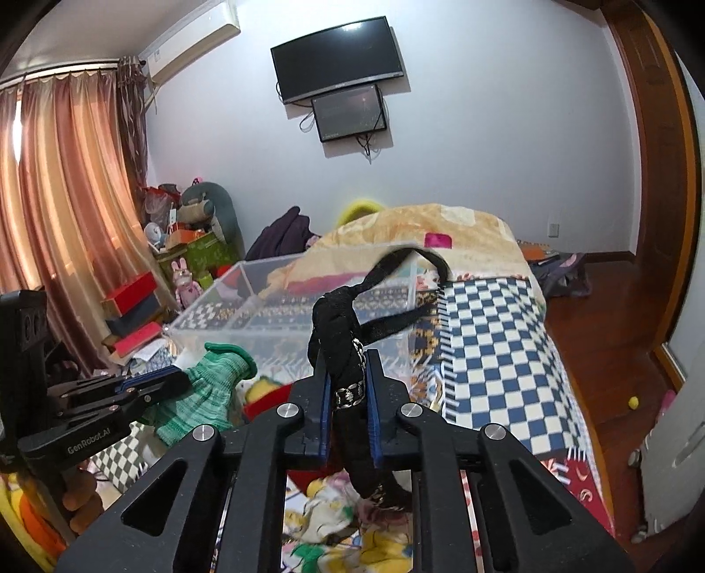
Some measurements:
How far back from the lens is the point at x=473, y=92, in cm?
Maybe 110.2cm.
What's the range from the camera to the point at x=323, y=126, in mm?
It's 1338mm away.
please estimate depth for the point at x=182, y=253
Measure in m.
The point at x=182, y=253 sits about 1.476m away.
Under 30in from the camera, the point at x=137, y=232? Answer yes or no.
No.
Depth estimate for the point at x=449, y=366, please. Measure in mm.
About 227mm from the camera.
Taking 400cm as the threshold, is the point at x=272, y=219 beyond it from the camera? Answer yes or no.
No.
